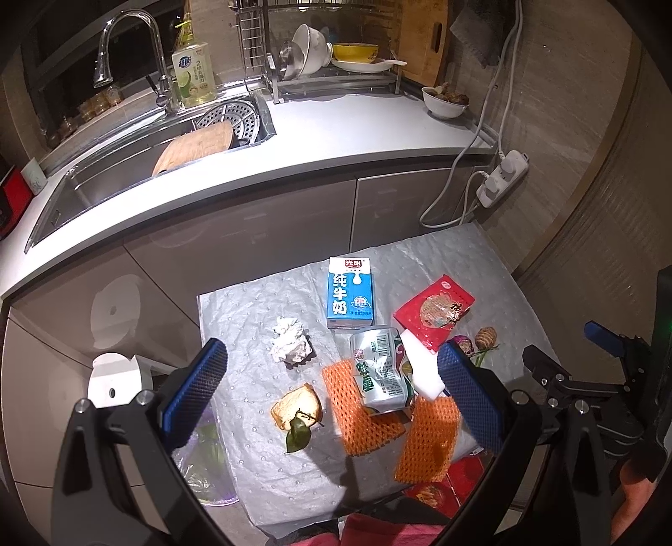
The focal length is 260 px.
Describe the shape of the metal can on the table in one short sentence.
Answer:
It is roughly cylindrical.
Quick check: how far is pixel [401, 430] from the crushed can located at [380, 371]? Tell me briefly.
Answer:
roughly 9.6 cm
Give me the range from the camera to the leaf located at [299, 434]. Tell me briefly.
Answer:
Somewhere near 28.6 cm.
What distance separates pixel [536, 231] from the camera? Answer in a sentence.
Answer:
I'd say 42.2 cm.
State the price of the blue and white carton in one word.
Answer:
Unknown
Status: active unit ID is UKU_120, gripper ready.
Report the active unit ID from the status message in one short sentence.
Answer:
The active unit ID is UKU_120.
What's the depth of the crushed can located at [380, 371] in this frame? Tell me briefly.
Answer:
Estimated at 29.3 cm.
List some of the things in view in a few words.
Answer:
Carton, can, crumpled paper, leaf, sink, faucet
